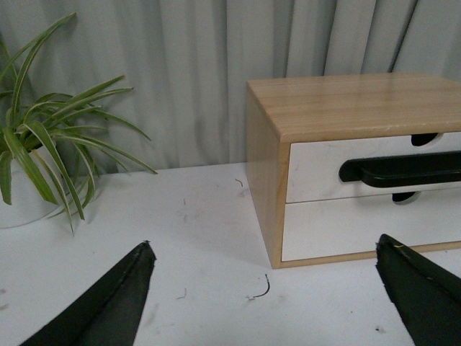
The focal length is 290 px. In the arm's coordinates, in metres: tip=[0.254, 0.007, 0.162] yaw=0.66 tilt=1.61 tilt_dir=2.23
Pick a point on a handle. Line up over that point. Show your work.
Handle: pixel (439, 167)
Spot straight below the gripper: below the image
Gap right in the image ≈ 0.225 m
Gap up in the image ≈ 0.203 m
Image right, in the arm's axes = (cos(yaw), sin(yaw)) = (cos(0.66), sin(0.66)) = (0.790, 0.613)
Image up, in the arm's axes = (-sin(yaw), cos(yaw)) = (-0.613, 0.790)
Move = gap right × image right + gap up × image up = 0.225 × (0.790, 0.613) + 0.203 × (-0.613, 0.790) = (0.053, 0.298) m
Goal = tip + move = (0.254, 0.007) + (0.053, 0.298) = (0.307, 0.305) m
Distance to move = √(0.053² + 0.298²) = 0.303 m
Lined up already (within 0.02 m)? 0.303 ≥ 0.02, so no
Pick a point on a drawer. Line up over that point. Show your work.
Drawer: pixel (315, 161)
Spot straight below the gripper: below the image
Gap right in the image ≈ 0.087 m
Gap up in the image ≈ 0.211 m
Image right, in the arm's axes = (cos(yaw), sin(yaw)) = (cos(0.66), sin(0.66)) = (0.790, 0.613)
Image up, in the arm's axes = (-sin(yaw), cos(yaw)) = (-0.613, 0.790)
Move = gap right × image right + gap up × image up = 0.087 × (0.790, 0.613) + 0.211 × (-0.613, 0.790) = (-0.061, 0.220) m
Goal = tip + move = (0.254, 0.007) + (-0.061, 0.220) = (0.193, 0.227) m
Distance to move = √((-0.061)² + 0.220²) = 0.228 m
Lined up already (within 0.02 m)? 0.228 ≥ 0.02, so no
